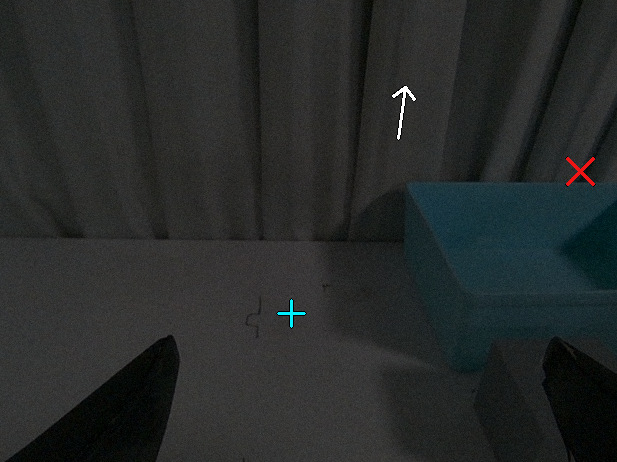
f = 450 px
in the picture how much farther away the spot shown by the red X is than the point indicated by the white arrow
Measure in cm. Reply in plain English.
8.7 cm behind.
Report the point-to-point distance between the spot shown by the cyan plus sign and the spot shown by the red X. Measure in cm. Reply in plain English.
Around 42.9 cm, point to point.
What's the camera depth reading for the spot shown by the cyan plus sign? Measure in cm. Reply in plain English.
The depth is 50.7 cm.
